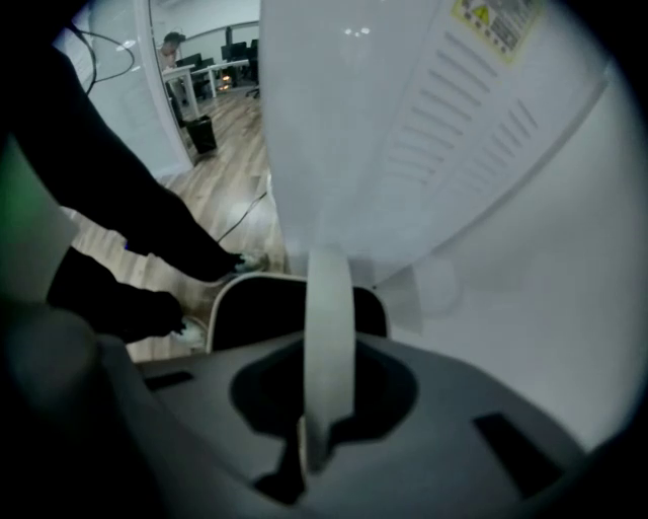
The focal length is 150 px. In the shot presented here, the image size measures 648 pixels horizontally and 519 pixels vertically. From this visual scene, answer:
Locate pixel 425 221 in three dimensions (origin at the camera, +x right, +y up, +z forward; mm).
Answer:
(134, 46, 181)

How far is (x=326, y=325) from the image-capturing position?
76 mm

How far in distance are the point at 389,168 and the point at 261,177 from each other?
95.6cm

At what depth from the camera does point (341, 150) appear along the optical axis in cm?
10.1

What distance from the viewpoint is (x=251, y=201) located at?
0.758 meters

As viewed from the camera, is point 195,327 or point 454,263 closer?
point 454,263

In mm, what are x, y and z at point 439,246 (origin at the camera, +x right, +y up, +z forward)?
(219, 18, 254)

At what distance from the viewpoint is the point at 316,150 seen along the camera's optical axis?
10.2cm

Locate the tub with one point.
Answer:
(264,310)

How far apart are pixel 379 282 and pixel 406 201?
1.221 feet

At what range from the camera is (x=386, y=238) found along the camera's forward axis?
0.225 m

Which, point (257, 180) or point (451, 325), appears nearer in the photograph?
point (451, 325)

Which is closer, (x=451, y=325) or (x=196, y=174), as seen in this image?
(x=451, y=325)

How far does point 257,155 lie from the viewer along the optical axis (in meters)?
0.958

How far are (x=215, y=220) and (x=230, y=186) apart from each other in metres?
0.269

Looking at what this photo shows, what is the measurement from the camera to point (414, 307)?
0.322 m

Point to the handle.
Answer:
(329, 303)

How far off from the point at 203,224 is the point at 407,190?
89.5 centimetres

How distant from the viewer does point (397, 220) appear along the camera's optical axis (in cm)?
18.2
